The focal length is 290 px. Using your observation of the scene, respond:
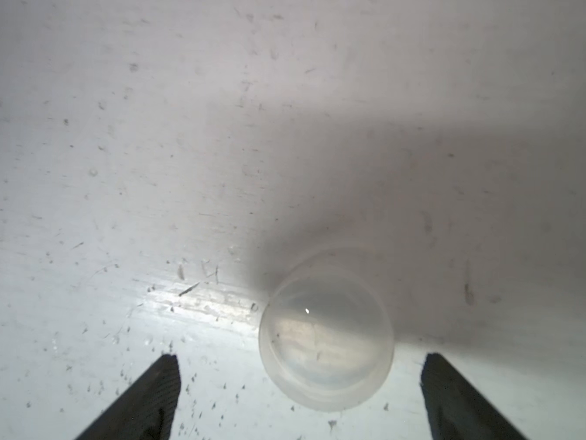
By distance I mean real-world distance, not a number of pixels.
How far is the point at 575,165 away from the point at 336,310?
0.354 ft

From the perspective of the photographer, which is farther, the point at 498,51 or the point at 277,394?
the point at 277,394

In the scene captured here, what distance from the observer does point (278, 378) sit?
0.458 ft

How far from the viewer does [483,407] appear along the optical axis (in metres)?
0.072

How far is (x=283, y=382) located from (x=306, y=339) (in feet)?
0.075

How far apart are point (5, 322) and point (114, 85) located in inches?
5.00

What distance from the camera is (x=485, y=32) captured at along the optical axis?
106 mm

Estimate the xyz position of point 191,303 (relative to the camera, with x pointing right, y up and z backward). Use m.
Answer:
(-0.047, -0.036, -0.140)

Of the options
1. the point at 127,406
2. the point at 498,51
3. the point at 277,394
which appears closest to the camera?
the point at 127,406

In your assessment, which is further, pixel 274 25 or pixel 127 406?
pixel 274 25

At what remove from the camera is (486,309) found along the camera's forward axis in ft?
0.398

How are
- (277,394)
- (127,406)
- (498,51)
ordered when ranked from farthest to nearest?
(277,394) > (498,51) > (127,406)

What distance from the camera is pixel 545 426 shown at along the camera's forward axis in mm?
125

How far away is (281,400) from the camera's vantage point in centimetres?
14.1

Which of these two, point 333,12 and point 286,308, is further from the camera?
point 286,308

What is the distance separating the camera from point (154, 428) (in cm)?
8.7

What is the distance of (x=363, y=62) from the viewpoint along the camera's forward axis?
114 mm

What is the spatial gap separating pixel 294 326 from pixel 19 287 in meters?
0.139

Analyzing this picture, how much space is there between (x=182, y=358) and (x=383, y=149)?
5.06 inches

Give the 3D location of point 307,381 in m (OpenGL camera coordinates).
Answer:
(0.007, -0.068, -0.138)

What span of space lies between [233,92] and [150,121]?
0.040 metres

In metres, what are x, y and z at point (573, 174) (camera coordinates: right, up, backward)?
(0.108, 0.016, -0.109)

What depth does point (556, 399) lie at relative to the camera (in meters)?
0.123
